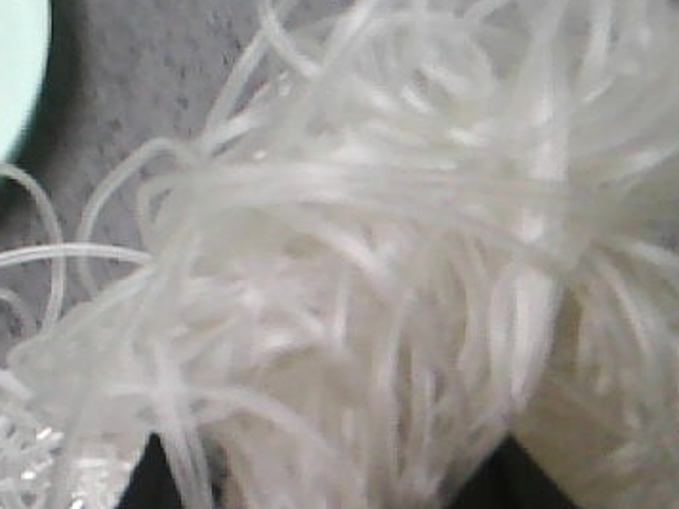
The z-distance from the camera to pixel <48, 384> is 10.3 inches.
The distance separating pixel <222, 170> and pixel <48, 384> is roughly 6.2 inches.
Pixel <82, 424> is at a depth of 4.9 inches.
Pixel <149, 366> lies at a distance from pixel <290, 258> of about 0.9 inches.
Relative to pixel <149, 366>, pixel <224, 121> is further back by 7.5 inches.
